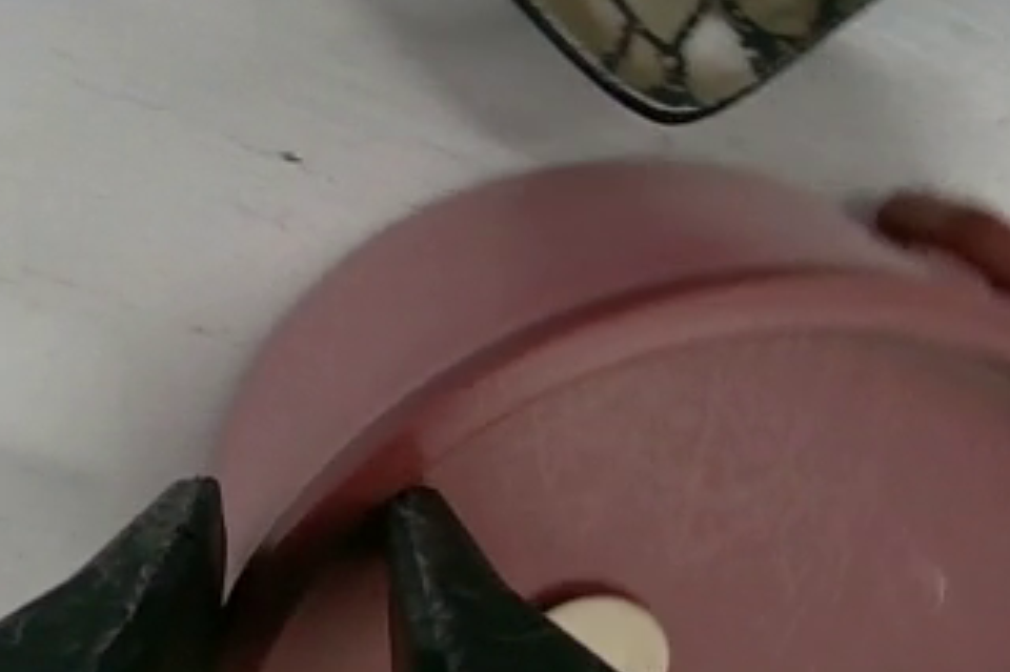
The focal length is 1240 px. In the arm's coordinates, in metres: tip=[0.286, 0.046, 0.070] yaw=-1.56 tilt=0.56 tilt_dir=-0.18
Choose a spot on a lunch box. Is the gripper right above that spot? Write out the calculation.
Lunch box: at (850, 525)
Where the gripper would land: (304, 514)
Error right in the image: about 0.069 m
Error up in the image: about -0.004 m
Image right, in the arm's axes = (cos(yaw), sin(yaw)) = (cos(-1.56), sin(-1.56)) = (0.011, -1.000)
Image up, in the arm's axes = (-sin(yaw), cos(yaw)) = (1.000, 0.011)
Move = error right * image right + error up * image up = 0.069 * (0.011, -1.000) + (-0.004) * (1.000, 0.011) = (-0.003, -0.069) m
New position = tip + move = (0.286, 0.046) + (-0.003, -0.069) = (0.283, -0.023) m
Length of the move = sqrt((-0.003)^2 + (-0.069)^2) = 0.069 m
Lined up (within 0.02 m)? 0.069 >= 0.02, so no
